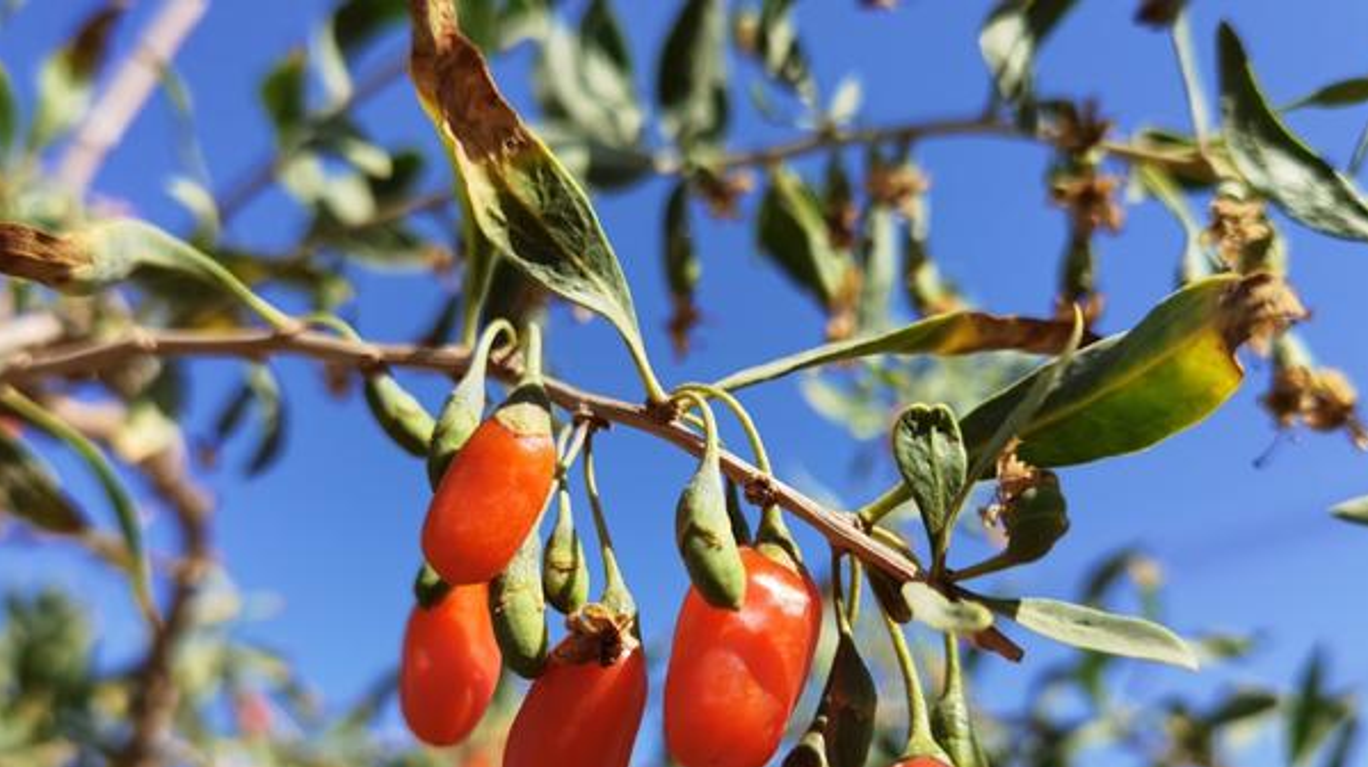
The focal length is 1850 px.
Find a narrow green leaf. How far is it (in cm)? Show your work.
Position in the image: (521, 186)
Edge pixels: (421, 39), (654, 391)
Span in the image = sqrt((654 - 421)^2 + (391 - 39)^2) = 422 px
True span: about 3.4 cm
Depth = focal length * true span / span in the image = 1850 * 3.4 / 422 = 14.9 cm
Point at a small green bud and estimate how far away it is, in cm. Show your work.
Position in the image: (709, 530)
Edge pixels: (702, 405), (718, 606)
Span in the image = sqrt((718 - 702)^2 + (606 - 405)^2) = 202 px
True span: about 1.5 cm
Depth = focal length * true span / span in the image = 1850 * 1.5 / 202 = 13.7 cm
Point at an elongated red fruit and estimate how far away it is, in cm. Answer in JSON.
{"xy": [741, 669], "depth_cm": 14.4}
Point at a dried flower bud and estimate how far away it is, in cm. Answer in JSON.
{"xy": [1316, 400], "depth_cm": 19.7}
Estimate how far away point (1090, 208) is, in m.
0.221
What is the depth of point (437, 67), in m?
0.147
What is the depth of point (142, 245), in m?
0.174
